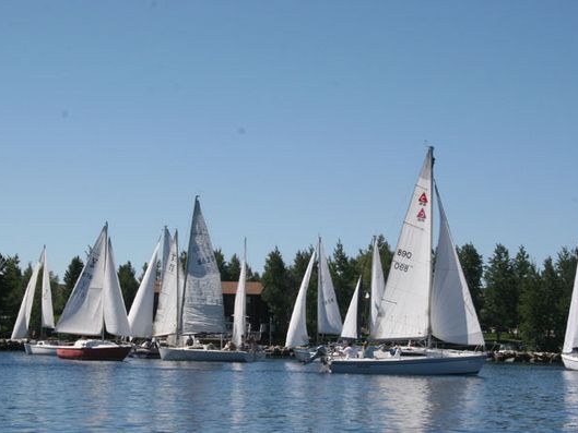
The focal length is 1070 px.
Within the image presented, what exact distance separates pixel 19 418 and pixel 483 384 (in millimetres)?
30856

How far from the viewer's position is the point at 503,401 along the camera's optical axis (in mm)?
49641

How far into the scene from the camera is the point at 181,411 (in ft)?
133

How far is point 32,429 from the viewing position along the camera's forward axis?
33.3 m

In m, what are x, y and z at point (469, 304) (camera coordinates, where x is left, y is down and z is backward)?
(-10.44, 5.12, -61.70)

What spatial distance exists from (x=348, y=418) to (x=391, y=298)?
2410 cm

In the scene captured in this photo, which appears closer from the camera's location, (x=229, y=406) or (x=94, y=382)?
(x=229, y=406)

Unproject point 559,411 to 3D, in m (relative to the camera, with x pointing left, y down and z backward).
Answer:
(-11.58, 8.36, -45.53)

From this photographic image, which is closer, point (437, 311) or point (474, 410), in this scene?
point (474, 410)

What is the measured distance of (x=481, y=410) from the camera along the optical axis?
44.0 meters

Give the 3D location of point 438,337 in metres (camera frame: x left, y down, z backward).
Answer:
(-8.67, 7.02, -61.75)

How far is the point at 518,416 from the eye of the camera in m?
43.0

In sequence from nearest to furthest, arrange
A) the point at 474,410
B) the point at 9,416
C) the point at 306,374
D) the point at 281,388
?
1. the point at 9,416
2. the point at 474,410
3. the point at 281,388
4. the point at 306,374

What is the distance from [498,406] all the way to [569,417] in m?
4.44

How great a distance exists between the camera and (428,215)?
62.8m

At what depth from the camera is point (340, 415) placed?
40481mm

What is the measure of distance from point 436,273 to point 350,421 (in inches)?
1010

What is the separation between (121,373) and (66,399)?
22147 mm

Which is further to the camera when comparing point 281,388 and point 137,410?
point 281,388

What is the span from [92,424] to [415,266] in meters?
31.3

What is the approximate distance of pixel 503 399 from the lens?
5104cm

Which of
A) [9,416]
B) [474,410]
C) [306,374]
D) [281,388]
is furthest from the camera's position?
[306,374]

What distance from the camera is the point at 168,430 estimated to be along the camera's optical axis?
3401 centimetres
